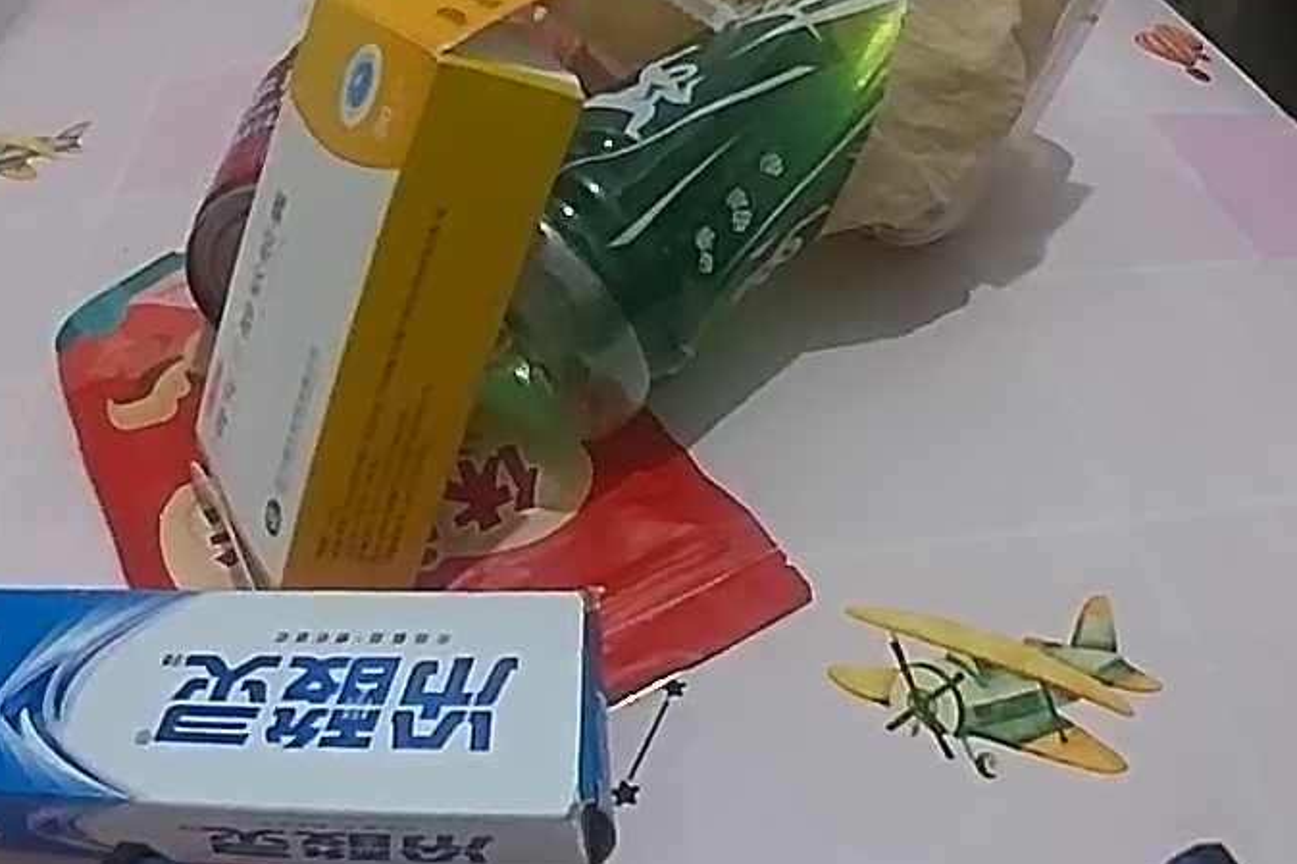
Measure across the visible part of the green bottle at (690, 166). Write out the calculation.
Real size: about 5.8 cm
Edges: (613, 86), (782, 260)
Size in the image = sqrt((782 - 613)^2 + (260 - 86)^2) = 243 px
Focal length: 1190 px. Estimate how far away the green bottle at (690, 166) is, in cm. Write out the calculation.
Depth = focal length * real size / size in the image = 1190 * 5.8 / 243 = 28.4 cm
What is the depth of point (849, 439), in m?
0.295
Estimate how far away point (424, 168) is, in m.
0.200
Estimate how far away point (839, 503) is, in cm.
28.2
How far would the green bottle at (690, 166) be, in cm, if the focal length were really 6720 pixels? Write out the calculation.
Depth = focal length * real size / size in the image = 6720 * 5.8 / 243 = 160.4 cm
